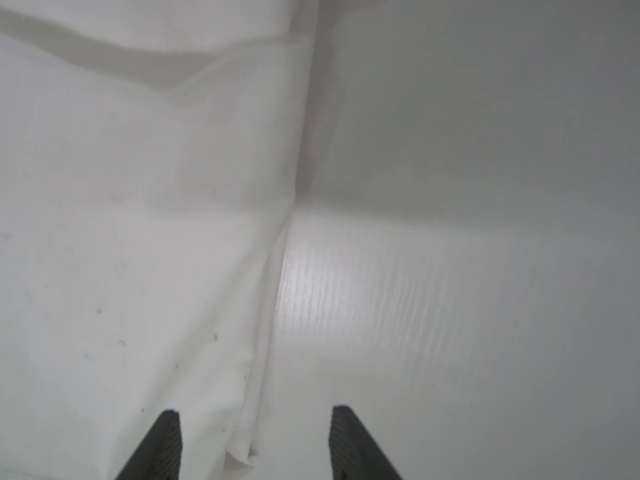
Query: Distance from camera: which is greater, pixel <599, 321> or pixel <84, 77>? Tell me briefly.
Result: For pixel <599, 321> versus pixel <84, 77>, the deeper object is pixel <599, 321>.
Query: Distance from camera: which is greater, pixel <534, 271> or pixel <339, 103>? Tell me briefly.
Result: For pixel <534, 271> versus pixel <339, 103>, the deeper object is pixel <534, 271>.
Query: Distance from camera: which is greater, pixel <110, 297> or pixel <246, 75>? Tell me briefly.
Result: For pixel <110, 297> versus pixel <246, 75>, the deeper object is pixel <110, 297>.
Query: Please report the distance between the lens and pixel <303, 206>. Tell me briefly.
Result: Pixel <303, 206> sits 15.9 cm from the camera.
